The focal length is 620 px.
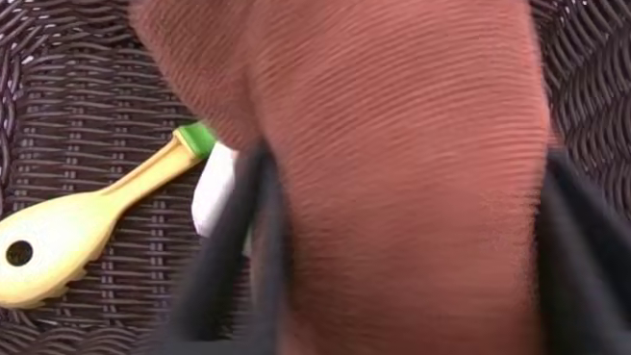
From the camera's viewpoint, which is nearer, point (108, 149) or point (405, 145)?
point (405, 145)

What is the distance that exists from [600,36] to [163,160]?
17.6 centimetres

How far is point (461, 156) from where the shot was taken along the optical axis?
0.09 m

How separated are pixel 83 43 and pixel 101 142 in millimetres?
48

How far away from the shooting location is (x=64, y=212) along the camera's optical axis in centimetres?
25.4

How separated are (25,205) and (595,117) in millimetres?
233

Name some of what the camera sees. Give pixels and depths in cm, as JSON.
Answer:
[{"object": "yellow-handled brush", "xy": [47, 244], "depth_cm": 24.6}]

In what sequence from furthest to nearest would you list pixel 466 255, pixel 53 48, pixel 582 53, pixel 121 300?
pixel 53 48 → pixel 121 300 → pixel 582 53 → pixel 466 255

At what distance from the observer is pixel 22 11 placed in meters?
0.27

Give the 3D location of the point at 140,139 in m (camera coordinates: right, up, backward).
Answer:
(-0.075, 0.016, -0.274)

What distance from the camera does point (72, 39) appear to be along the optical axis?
0.933 feet

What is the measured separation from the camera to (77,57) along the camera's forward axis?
0.937 feet

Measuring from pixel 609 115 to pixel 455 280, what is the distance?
5.79 inches

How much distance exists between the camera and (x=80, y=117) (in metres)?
0.28

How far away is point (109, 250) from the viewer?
10.40 inches

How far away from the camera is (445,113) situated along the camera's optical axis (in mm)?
92

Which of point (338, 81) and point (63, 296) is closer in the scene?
point (338, 81)

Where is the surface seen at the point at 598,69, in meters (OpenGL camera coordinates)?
(0.100, 0.038, -0.212)
